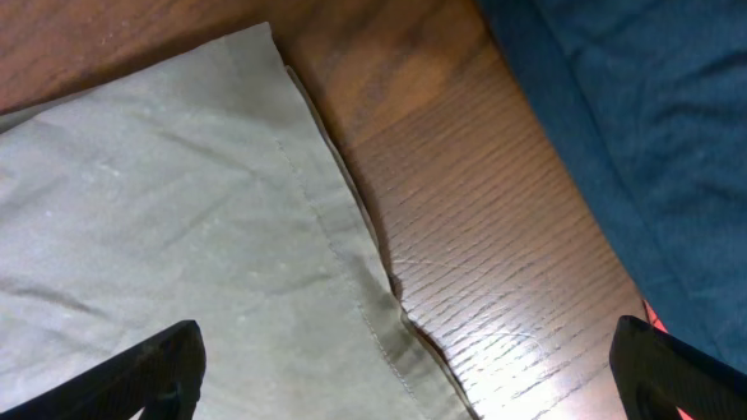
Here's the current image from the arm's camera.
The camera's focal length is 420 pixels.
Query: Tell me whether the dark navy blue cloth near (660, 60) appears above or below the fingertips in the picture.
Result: above
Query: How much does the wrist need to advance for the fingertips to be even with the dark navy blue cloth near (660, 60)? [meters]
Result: around 0.097 m
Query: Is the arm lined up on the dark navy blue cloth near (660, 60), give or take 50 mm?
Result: no
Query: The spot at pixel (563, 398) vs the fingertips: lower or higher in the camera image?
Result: lower
